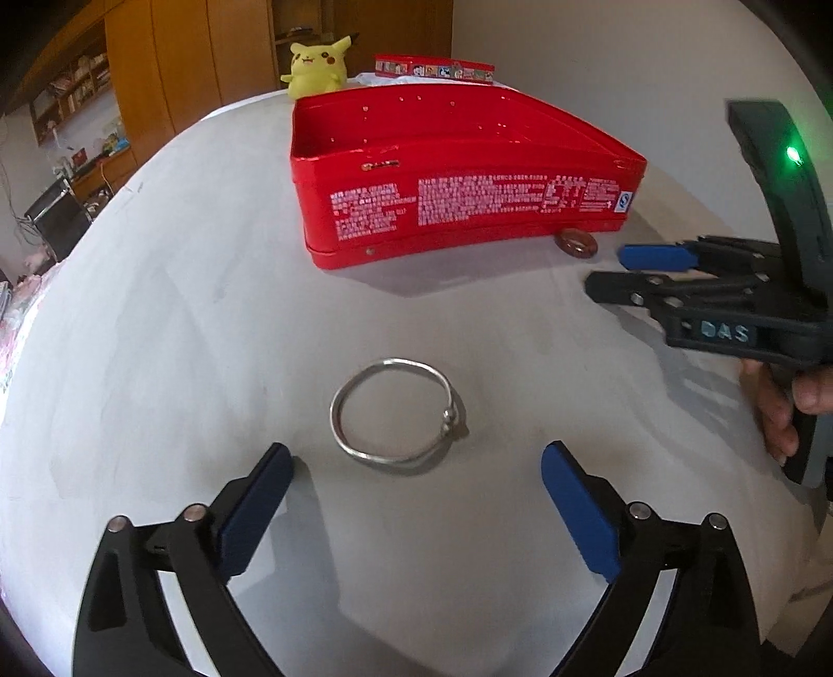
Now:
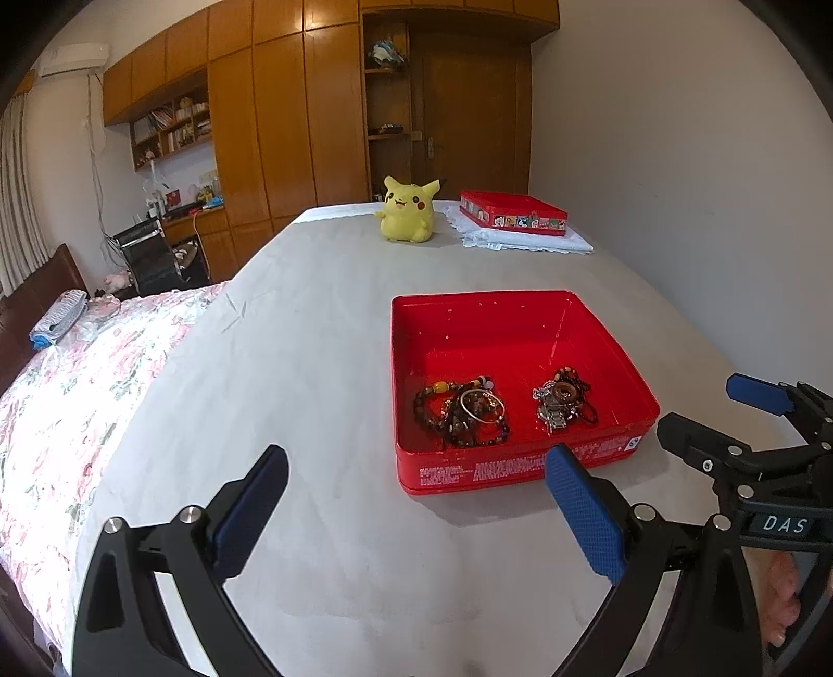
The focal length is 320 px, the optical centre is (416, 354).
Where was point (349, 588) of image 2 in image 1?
[237, 429]
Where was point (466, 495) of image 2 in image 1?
[411, 260]
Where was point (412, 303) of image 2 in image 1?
[319, 103]
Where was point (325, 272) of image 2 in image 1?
[227, 135]
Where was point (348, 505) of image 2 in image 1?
[236, 302]
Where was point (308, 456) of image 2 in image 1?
[191, 267]
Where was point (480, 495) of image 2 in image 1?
[434, 255]
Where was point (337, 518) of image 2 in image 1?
[220, 325]
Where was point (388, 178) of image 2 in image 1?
[294, 44]
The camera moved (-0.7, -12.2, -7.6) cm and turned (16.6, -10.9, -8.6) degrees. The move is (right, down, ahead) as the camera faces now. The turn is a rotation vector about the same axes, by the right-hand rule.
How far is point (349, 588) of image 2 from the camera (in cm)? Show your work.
Same point in image 1: (237, 429)
Lens distortion: too large to triangulate
Estimated depth ≈ 19.1 cm
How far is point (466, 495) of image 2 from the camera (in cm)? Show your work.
Same point in image 1: (411, 260)
Lens distortion: too large to triangulate
Estimated depth ≈ 25.6 cm
